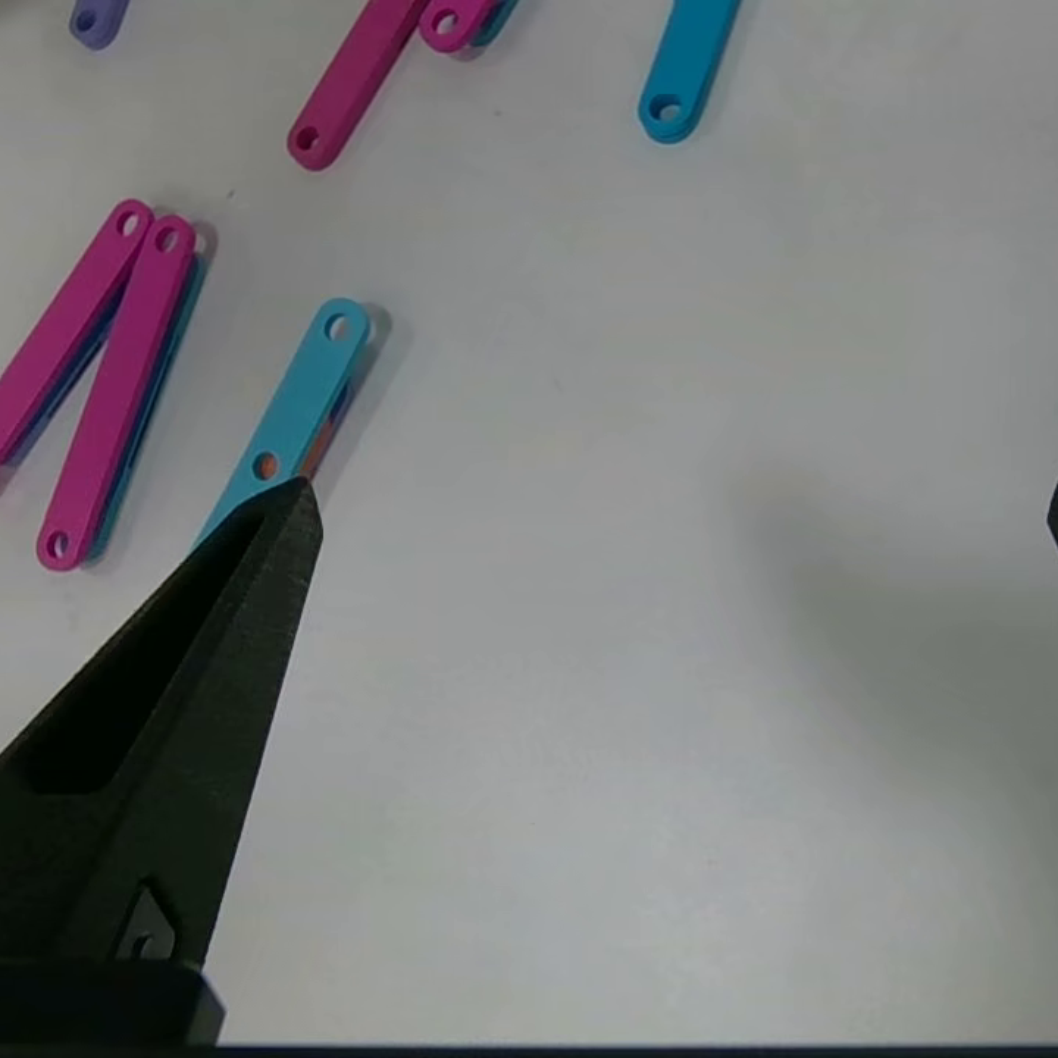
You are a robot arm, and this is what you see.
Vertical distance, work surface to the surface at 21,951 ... 0.209 m
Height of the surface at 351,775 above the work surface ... 0.000 m
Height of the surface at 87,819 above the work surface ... 0.201 m
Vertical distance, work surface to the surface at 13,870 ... 0.205 m
